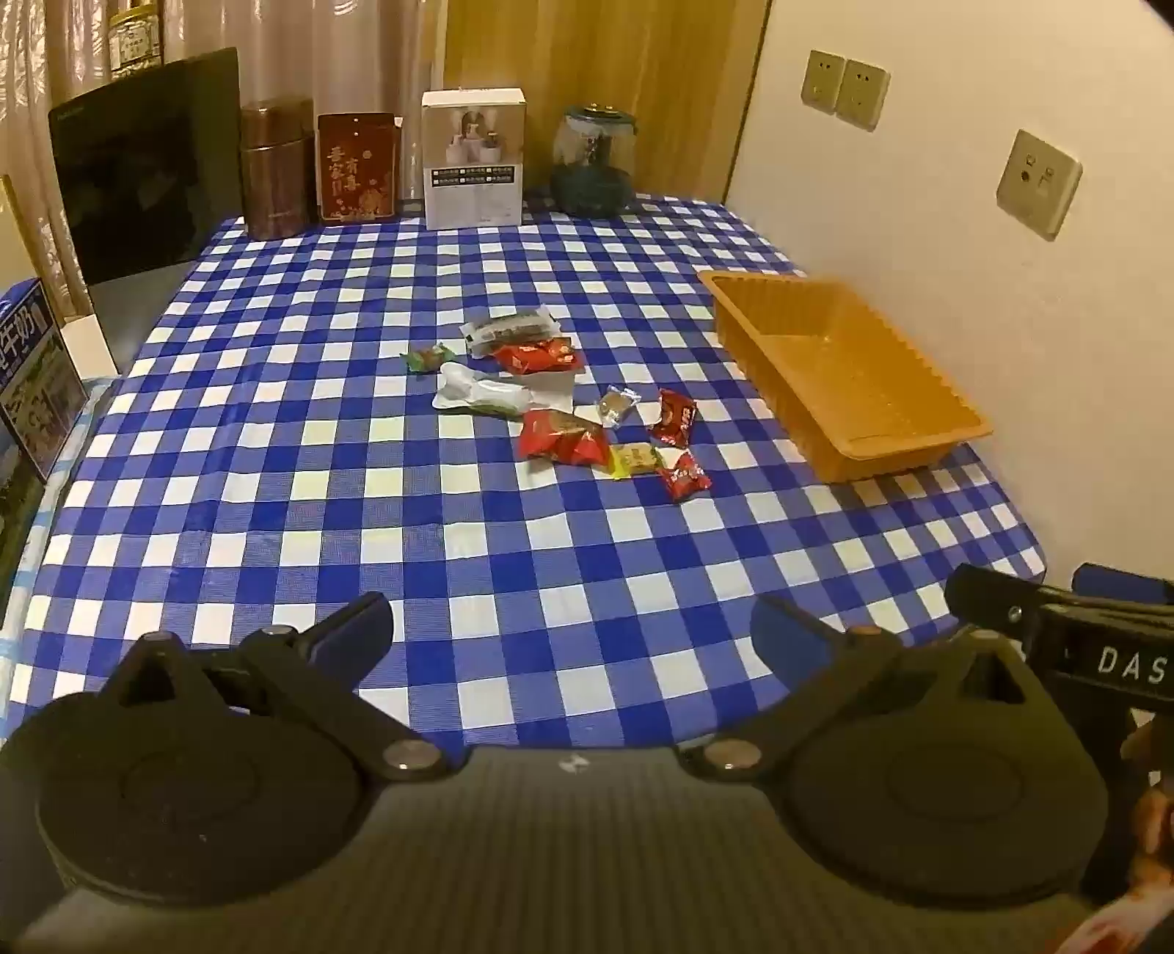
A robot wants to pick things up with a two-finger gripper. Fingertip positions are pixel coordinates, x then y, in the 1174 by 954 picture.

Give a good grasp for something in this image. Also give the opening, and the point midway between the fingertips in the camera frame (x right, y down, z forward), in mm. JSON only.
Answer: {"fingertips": [[646, 410], [704, 426]], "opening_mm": 49, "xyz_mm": [85, -37, 444]}

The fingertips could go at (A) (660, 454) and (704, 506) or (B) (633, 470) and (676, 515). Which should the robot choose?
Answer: A

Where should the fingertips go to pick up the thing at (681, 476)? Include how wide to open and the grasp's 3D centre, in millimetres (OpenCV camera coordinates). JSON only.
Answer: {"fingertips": [[659, 459], [701, 503]], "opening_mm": 48, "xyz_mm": [79, 12, 394]}

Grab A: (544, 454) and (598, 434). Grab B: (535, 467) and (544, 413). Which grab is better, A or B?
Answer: B

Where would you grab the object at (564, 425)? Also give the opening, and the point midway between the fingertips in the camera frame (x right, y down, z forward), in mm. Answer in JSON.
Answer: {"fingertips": [[510, 452], [609, 428]], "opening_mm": 81, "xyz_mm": [-8, -18, 407]}

